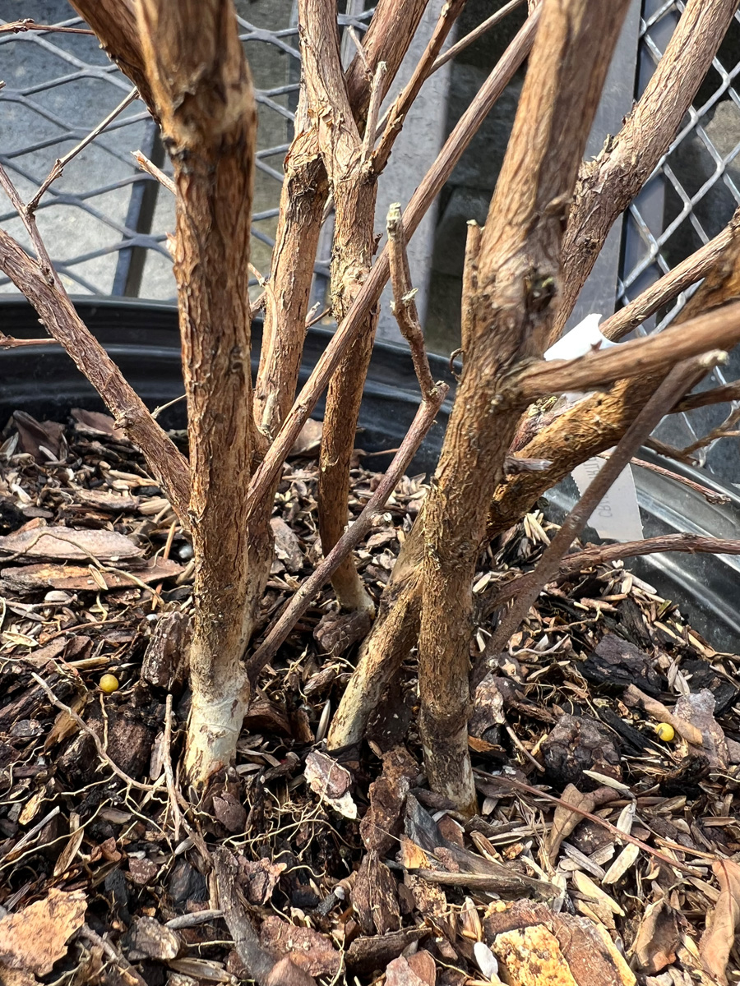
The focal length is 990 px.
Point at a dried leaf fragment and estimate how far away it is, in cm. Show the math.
Pixel: (656, 937)
Endpoints: (649, 973), (663, 898)
Size in the image = sqrt((663 - 649)^2 + (973 - 898)^2) = 76 px
Actual size: about 1.7 cm
Distance = focal length * actual size / size in the image = 990 * 1.7 / 76 = 22.1 cm
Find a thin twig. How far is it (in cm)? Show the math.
Pixel: (384, 263)
Endpoints: (250, 508), (538, 6)
Size in the image = sqrt((538 - 250)^2 + (508 - 6)^2) = 579 px
Actual size: about 11.8 cm
Distance = focal length * actual size / size in the image = 990 * 11.8 / 579 = 20.2 cm
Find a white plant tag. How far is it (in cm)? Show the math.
Pixel: (622, 490)
Endpoints: (576, 326), (620, 539)
Size in the image = sqrt((620 - 576)^2 + (539 - 326)^2) = 217 px
Actual size: about 5.3 cm
Distance = focal length * actual size / size in the image = 990 * 5.3 / 217 = 24.2 cm
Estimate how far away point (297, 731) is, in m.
0.253
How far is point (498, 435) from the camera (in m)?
0.177
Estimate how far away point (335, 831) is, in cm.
23.4
